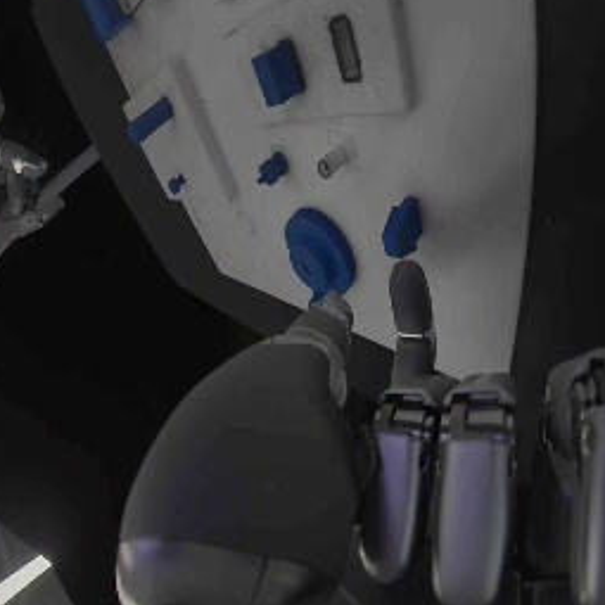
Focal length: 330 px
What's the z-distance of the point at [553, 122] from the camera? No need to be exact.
About 0.09 m
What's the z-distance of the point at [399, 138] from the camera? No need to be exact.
About 0.15 m
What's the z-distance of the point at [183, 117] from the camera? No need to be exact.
About 0.25 m
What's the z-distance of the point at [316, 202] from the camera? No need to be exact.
About 0.22 m
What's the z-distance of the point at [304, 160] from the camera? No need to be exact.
About 0.20 m
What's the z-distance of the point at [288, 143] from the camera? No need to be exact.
About 0.20 m
